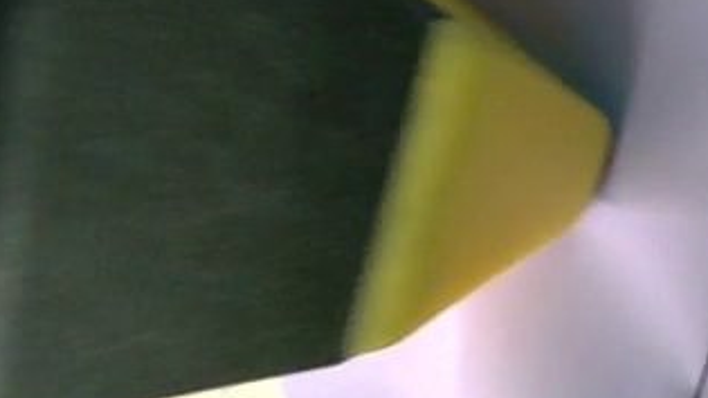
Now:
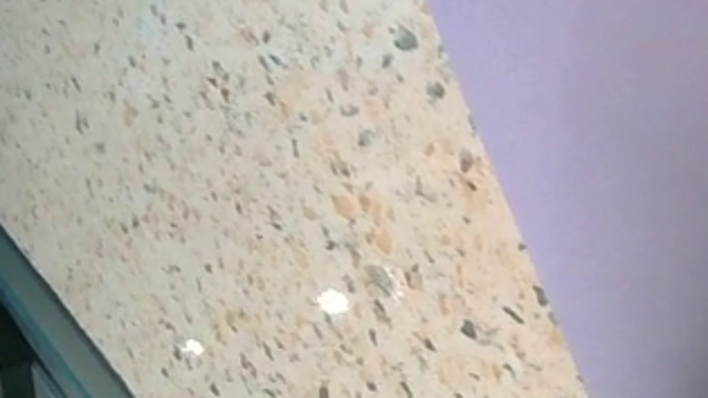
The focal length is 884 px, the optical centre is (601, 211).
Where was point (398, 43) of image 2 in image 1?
hidden
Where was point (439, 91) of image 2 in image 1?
hidden
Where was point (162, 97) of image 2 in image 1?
hidden
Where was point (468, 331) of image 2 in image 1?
out of view
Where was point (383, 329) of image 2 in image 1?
out of view
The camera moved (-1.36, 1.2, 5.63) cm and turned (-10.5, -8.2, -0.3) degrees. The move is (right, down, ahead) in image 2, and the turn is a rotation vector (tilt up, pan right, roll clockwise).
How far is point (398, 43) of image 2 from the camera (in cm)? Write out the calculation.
In image 1: hidden, so can't triangulate
Estimated depth ~ 11.5 cm
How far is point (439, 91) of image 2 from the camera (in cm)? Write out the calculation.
In image 1: hidden, so can't triangulate
Estimated depth ~ 11.2 cm
